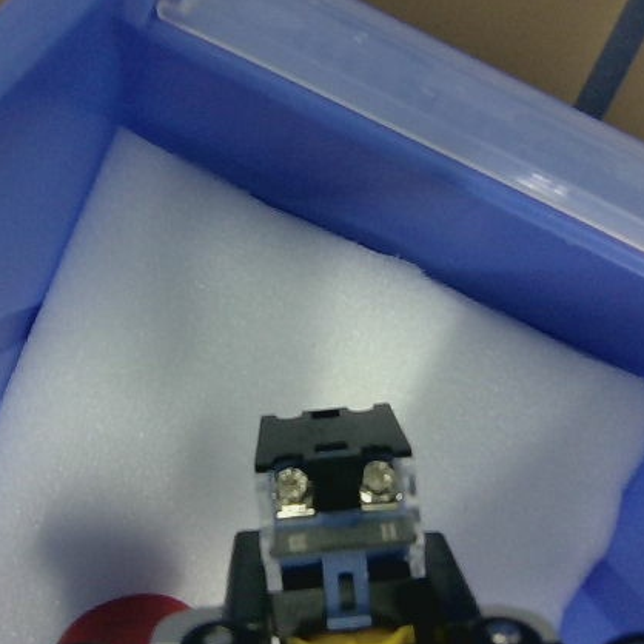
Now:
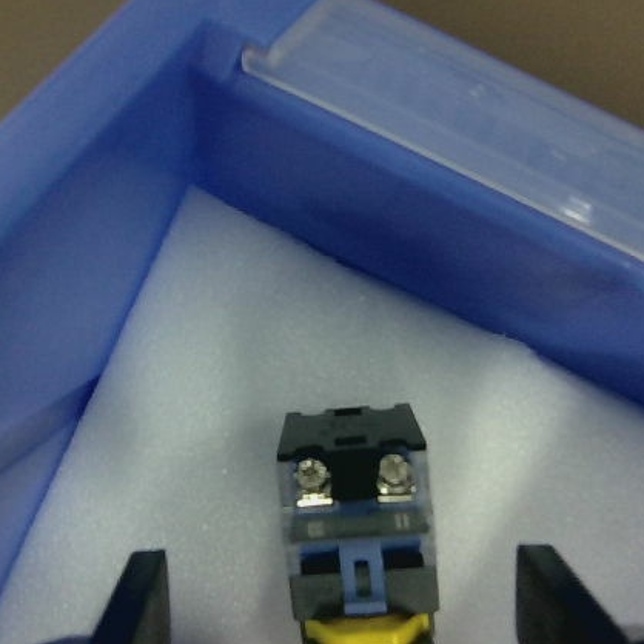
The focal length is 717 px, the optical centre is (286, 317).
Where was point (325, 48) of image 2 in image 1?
[230, 1]
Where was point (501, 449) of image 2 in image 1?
[399, 357]
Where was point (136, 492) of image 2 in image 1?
[79, 406]
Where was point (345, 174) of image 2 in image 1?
[252, 112]
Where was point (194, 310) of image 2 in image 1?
[126, 241]
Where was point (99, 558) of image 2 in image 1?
[47, 467]
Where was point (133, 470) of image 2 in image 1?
[75, 387]
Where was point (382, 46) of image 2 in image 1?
[281, 0]
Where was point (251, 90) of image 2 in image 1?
[166, 37]
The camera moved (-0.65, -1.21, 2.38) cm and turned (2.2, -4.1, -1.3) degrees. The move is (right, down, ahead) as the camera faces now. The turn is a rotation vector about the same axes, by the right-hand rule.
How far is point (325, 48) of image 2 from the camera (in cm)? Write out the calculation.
Same point in image 1: (230, 1)
Lens distortion: small
Corrected for the turn = (230, 1) rotated by (-2.2, 4.1, 1.3) degrees = (289, 34)
Shift in x = 289 − 325 = -36 px
Pixels from centre = 289 − 286 = 3 px
Depth = (focal length × move right − pixels from centre × move ahead) ÷ shift = (717 × (-0.65) − 3 × 2.38) ÷ (-36) = (-466.05 − 7.14) ÷ (-36) = -473.19 ÷ (-36) = 13.1 cm
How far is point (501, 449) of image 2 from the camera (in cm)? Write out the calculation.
Same point in image 1: (399, 357)
Lens distortion: small
Corrected for the turn = (399, 357) rotated by (-2.2, 4.1, 1.3) degrees = (451, 389)
Shift in y = 389 − 449 = -60 px
Pixels from centre = 389 − 317 = 72 px
Depth = (focal length × move down − pixels from centre × move ahead) ÷ shift = (717 × (-1.21) − 72 × 2.38) ÷ (-60) = (-867.57 − 171.36) ÷ (-60) = -1038.93 ÷ (-60) = 17.3 cm
